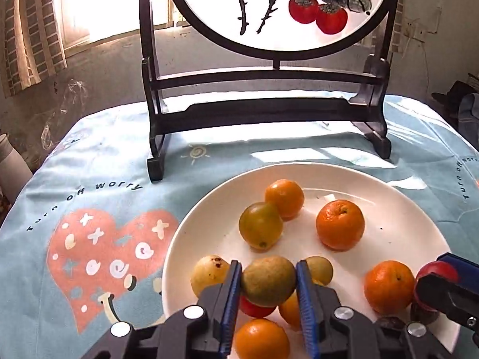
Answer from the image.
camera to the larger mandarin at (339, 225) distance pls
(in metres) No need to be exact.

0.20

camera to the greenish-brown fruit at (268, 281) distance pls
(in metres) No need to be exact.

0.10

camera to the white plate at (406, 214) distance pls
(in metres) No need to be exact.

0.23

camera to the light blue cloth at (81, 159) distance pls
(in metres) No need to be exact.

0.30

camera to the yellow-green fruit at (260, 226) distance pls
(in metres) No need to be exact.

0.20

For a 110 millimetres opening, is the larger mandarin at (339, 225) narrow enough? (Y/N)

Y

